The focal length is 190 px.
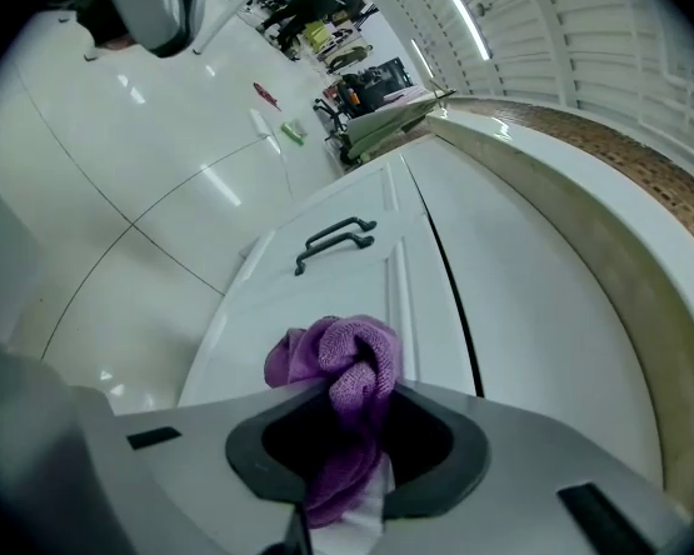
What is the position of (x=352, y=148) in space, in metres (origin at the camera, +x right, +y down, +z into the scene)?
(0.040, -1.418, 1.843)

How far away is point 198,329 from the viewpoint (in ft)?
1.584

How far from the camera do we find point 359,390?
3.14 inches

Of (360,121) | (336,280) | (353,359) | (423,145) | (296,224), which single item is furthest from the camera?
(360,121)

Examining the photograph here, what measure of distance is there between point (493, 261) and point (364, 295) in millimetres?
107

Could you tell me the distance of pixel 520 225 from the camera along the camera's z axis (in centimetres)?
11.3

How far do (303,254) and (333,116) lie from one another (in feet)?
10.031

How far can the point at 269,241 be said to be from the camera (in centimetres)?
51.3

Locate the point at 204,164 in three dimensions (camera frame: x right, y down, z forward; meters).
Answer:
(-0.608, -0.481, 0.634)

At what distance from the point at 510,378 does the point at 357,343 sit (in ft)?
0.271

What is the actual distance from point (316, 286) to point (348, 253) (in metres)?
0.055

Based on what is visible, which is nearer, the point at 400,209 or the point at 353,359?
the point at 353,359

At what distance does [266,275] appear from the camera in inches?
13.50

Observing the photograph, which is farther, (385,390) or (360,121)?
(360,121)

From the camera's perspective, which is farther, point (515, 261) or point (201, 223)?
point (201, 223)

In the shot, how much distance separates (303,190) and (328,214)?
1.033m

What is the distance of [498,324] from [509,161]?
0.157 metres

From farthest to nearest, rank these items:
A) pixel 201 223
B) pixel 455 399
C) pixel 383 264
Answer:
pixel 201 223, pixel 383 264, pixel 455 399

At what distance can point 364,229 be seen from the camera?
233 millimetres

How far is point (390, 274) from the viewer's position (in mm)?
164

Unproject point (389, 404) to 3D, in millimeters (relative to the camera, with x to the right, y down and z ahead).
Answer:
(20, 61, 79)

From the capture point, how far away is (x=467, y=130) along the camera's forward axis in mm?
187

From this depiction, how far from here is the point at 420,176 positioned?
0.251 m
